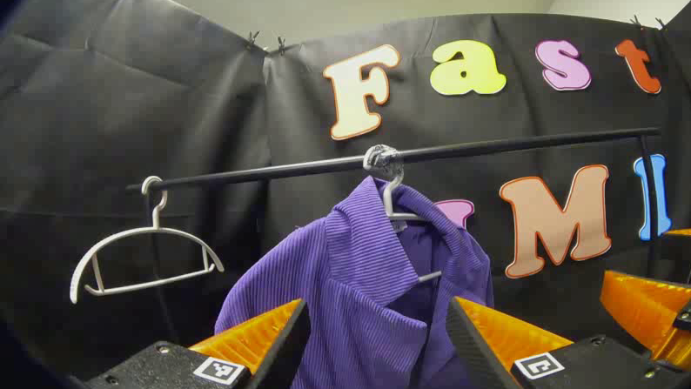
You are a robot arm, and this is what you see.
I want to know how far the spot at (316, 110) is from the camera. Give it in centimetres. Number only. 88.4
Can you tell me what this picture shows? A purple ribbed garment and an empty white hanger hang from a black rail in front of a black backdrop with colourful letters, with orange and black gripper fingers in the foreground.
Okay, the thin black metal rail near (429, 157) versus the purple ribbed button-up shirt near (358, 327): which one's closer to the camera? purple ribbed button-up shirt
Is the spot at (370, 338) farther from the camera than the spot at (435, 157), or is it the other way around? spot at (435, 157)
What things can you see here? Purple garment, white hangers, black rail, colourful letters, black backdrop, orange and black gripper fingers
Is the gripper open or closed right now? Open
